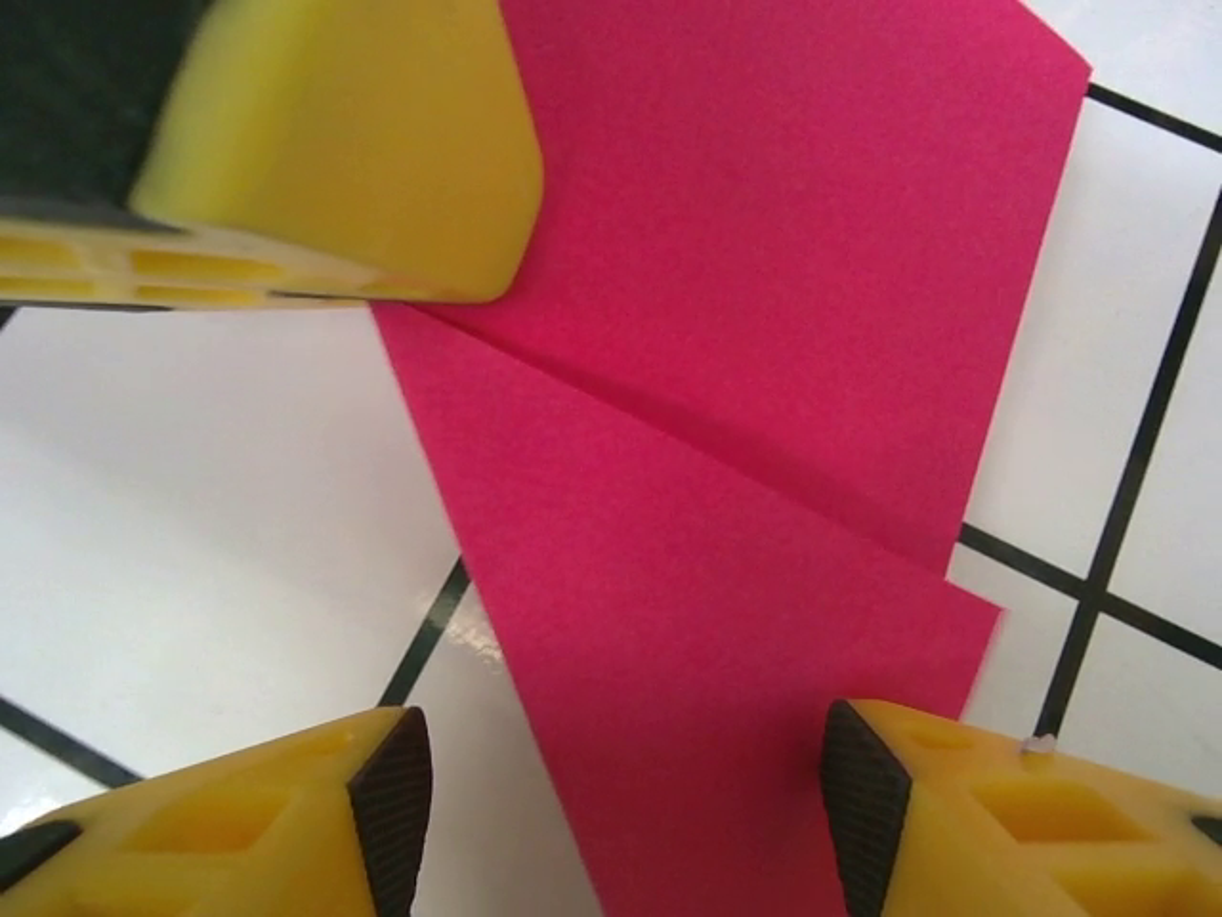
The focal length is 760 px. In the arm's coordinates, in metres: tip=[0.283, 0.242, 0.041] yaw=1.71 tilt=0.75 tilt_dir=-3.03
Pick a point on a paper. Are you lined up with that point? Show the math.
Paper: pixel (684, 616)
Going straight down, the gripper lands at: (621, 733)
Error right in the image: about 0.011 m
Error up in the image: about 0.018 m
Image right, in the arm's axes = (cos(yaw), sin(yaw)) = (cos(1.71), sin(1.71)) = (-0.139, 0.990)
Image up, in the arm's axes = (-sin(yaw), cos(yaw)) = (-0.990, -0.139)
Move = error right * image right + error up * image up = 0.011 * (-0.139, 0.990) + 0.018 * (-0.990, -0.139) = (-0.019, 0.008) m
Target = tip + move = (0.283, 0.242) + (-0.019, 0.008) = (0.264, 0.250) m
Distance to move = sqrt((-0.019)^2 + 0.008^2) = 0.021 m
Lined up (within 0.02 m)? 0.021 >= 0.02, so no
